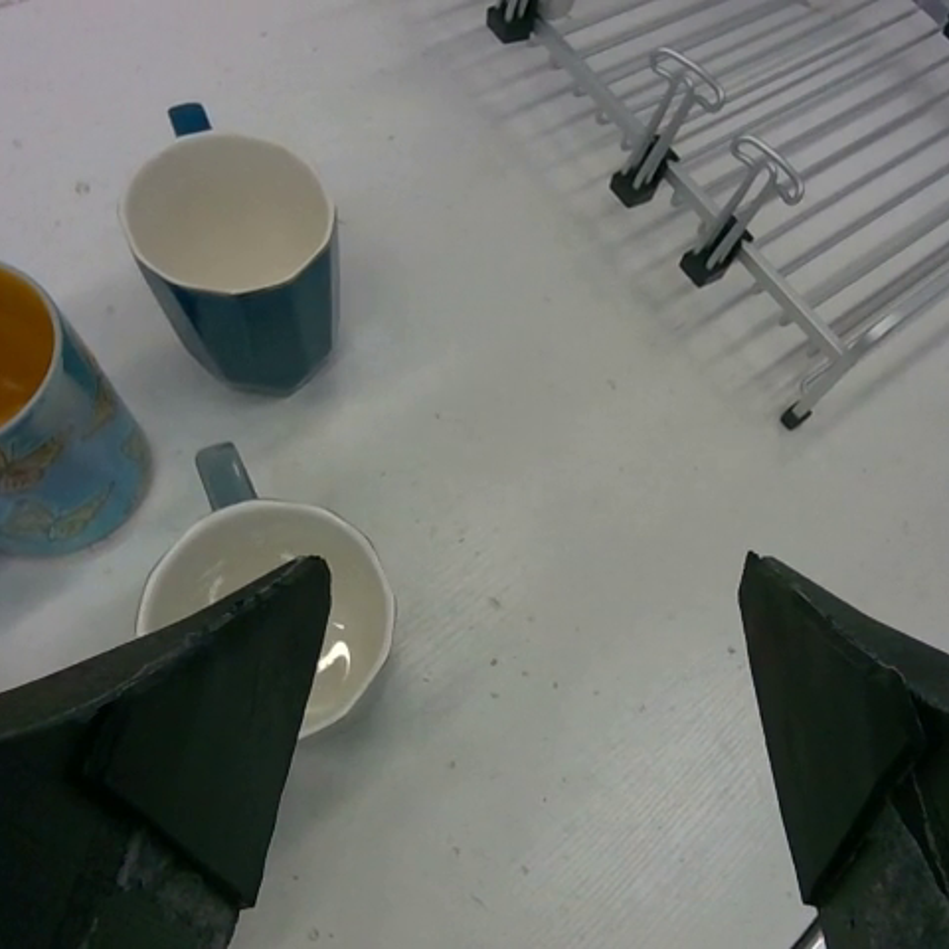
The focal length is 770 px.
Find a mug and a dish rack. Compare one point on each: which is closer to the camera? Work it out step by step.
Mug: at (230, 222), depth ≈ 31.5 cm
Dish rack: at (862, 149), depth ≈ 55.9 cm
Depths: 31.5 < 55.9
Closer: mug
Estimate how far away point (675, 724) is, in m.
0.379
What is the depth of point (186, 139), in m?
0.319
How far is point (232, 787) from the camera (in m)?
0.106
